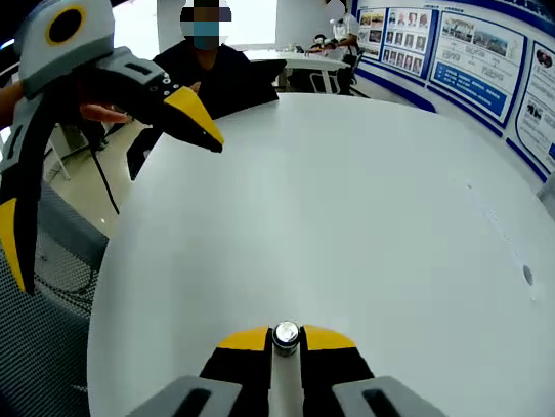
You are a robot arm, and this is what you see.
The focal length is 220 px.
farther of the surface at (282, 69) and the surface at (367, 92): surface at (367, 92)
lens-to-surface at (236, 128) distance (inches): 15.8
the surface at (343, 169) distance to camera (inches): 11.8
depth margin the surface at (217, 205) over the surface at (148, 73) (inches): 5.5
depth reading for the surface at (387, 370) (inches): 4.5
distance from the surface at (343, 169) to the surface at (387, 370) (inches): 10.2
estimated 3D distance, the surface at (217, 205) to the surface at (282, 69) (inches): 16.9
